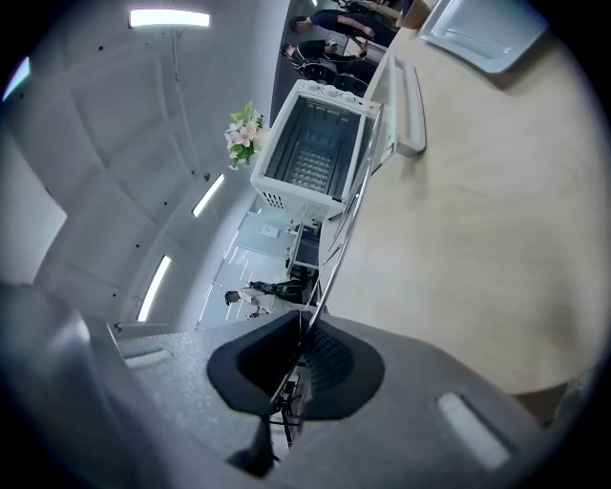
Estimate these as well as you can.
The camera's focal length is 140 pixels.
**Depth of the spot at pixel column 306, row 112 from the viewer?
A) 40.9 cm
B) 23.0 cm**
A)

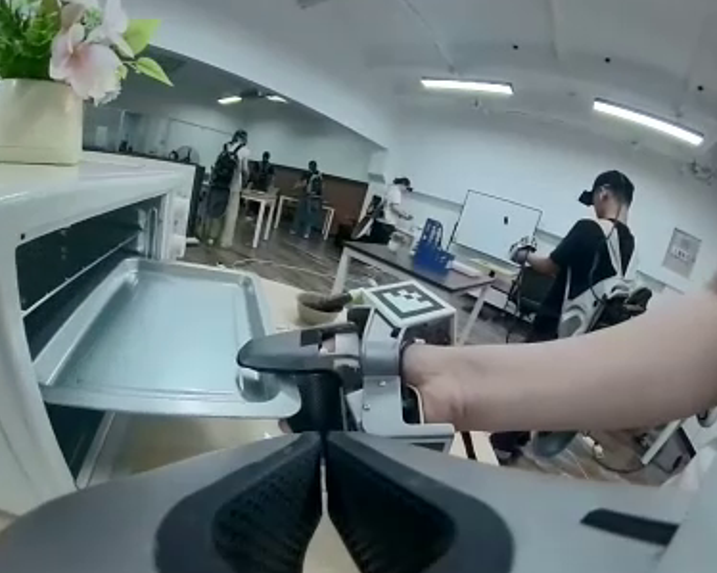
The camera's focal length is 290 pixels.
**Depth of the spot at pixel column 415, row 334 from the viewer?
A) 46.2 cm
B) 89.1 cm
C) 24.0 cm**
C)

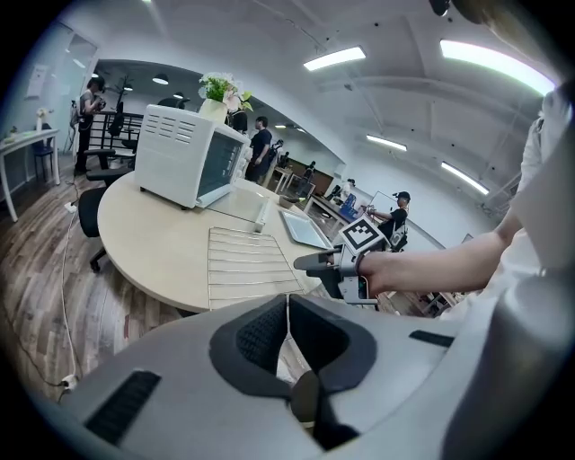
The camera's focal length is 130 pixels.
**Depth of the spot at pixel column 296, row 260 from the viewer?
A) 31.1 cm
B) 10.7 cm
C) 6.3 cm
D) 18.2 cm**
A)

